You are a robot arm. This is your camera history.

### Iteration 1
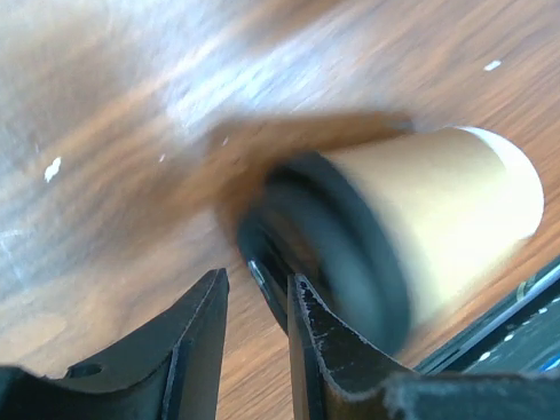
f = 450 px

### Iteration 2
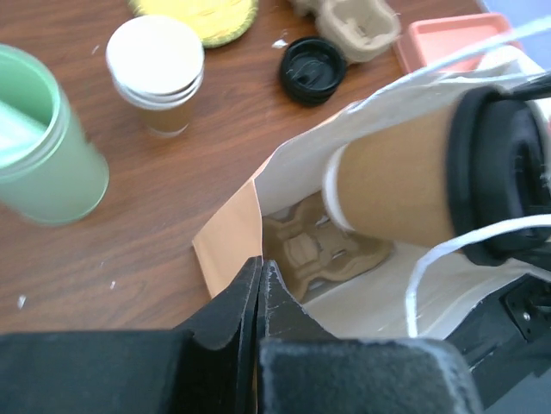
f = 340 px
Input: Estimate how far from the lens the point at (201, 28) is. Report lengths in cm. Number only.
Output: 47.6
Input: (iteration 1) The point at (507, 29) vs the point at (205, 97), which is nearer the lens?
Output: point at (205, 97)
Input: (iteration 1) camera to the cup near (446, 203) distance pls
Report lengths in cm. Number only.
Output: 15.6
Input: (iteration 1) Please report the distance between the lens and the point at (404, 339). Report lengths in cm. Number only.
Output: 14.7
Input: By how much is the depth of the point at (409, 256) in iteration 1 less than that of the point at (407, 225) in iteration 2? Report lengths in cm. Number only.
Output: 3.1
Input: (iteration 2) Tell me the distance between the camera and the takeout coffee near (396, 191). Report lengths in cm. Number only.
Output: 17.0
